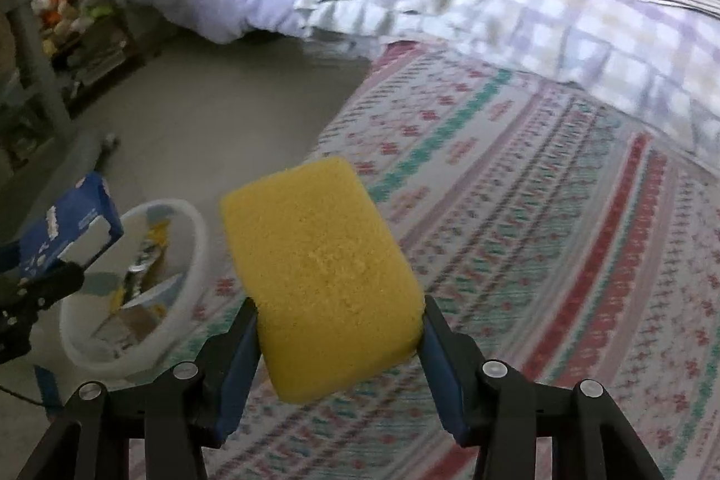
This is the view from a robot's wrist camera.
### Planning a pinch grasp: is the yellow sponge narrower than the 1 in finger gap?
no

